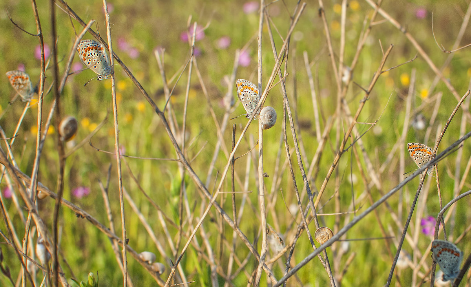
Operator: Estimate, in the real 3D scene, the distance from the snail shell near [42, 251] to the butterfly near [94, 58].
(A) 4.9cm (B) 7.6cm
Robot: (B)
Operator: Tell me how far into the scene the butterfly near [94, 58] sits, measured from the camera.
(A) 14.4cm (B) 7.6cm
Robot: (A)
Operator: How much distance separates the camera from the snail shell near [42, 251]?
(A) 74.6cm (B) 163.7cm (C) 15.5cm (D) 34.0cm
Robot: (C)
Operator: How much distance separates the camera from the spot at pixel [95, 59]?
(A) 80.4cm (B) 14.5cm (C) 25.6cm (D) 45.4cm
Robot: (B)
